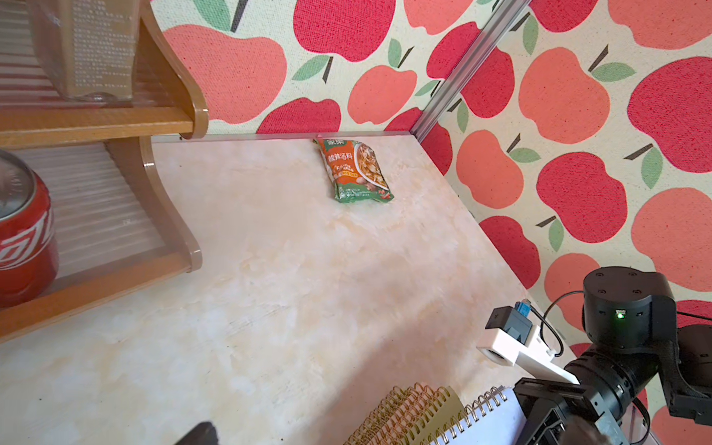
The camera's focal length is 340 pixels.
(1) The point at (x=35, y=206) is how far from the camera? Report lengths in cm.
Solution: Approx. 22.8 cm.
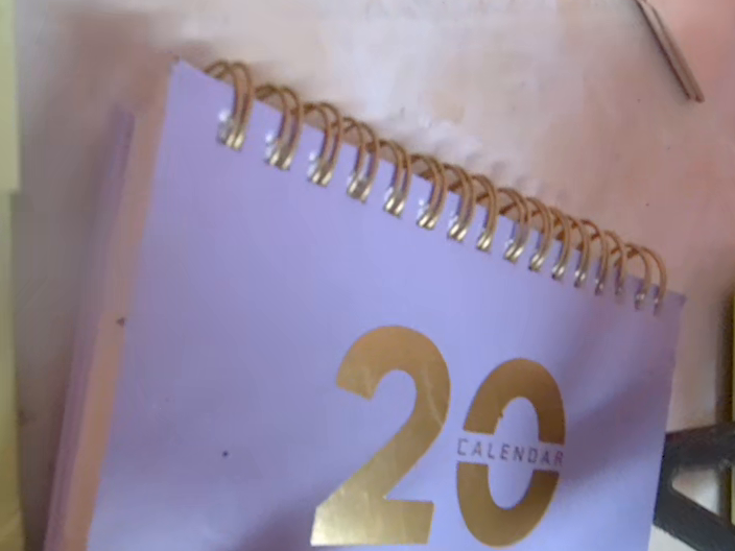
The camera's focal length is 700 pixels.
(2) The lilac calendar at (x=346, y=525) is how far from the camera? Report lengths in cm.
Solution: Approx. 11.3 cm.
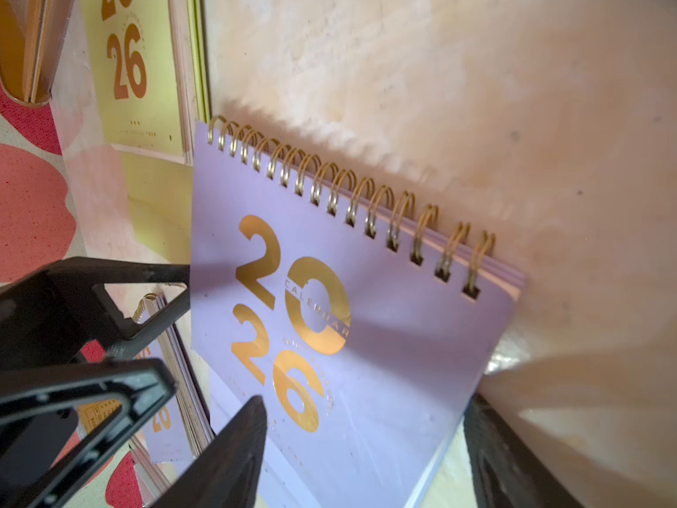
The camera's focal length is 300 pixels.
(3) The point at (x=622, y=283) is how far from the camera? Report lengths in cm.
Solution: Approx. 6.4 cm.
